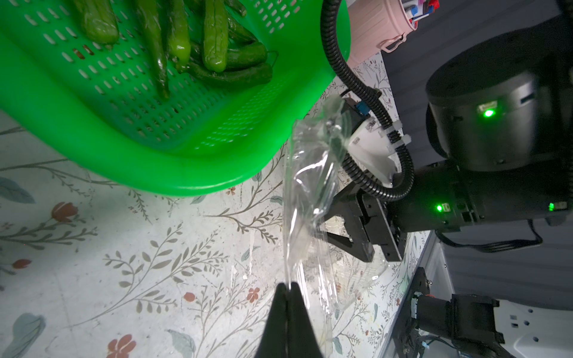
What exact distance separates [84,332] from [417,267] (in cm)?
58.6

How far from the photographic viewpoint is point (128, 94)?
0.156m

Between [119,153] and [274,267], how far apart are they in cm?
18.8

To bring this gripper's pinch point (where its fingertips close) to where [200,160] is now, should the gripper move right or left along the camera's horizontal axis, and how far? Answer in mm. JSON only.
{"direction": "left", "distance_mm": 41}

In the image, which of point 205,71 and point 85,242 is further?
point 205,71

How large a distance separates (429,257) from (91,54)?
28.70 inches

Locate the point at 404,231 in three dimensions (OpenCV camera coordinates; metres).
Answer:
(0.116, 0.048, 0.196)

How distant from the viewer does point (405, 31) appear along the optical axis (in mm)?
326

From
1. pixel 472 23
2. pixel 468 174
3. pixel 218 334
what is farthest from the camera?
pixel 472 23

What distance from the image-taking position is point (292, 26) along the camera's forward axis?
0.227 meters

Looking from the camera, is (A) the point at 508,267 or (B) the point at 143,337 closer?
(B) the point at 143,337

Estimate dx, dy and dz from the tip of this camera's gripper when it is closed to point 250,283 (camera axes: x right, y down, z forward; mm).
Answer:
(-36, 50, 109)

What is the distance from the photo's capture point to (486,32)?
44.4 centimetres

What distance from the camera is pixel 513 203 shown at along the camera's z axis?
0.441 feet

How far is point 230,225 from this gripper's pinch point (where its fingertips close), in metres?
0.117

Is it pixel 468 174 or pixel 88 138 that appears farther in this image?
pixel 468 174

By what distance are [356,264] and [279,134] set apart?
11.06 inches

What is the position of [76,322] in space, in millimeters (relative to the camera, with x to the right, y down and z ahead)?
(-131, 84, 125)

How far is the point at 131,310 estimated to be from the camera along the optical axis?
14.3 cm

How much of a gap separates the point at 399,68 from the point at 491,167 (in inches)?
22.13

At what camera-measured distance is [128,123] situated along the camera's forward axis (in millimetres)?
153

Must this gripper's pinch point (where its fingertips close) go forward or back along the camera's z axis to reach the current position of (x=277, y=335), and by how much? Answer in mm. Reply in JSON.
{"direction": "back", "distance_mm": 31}

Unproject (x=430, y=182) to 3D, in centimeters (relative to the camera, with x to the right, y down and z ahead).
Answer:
(12.5, 0.3, 17.3)

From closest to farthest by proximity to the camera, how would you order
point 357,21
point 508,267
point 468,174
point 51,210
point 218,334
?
point 51,210 → point 468,174 → point 218,334 → point 357,21 → point 508,267

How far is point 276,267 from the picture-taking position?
22.7cm

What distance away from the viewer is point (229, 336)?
7.22 inches

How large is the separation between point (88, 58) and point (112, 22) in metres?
0.030
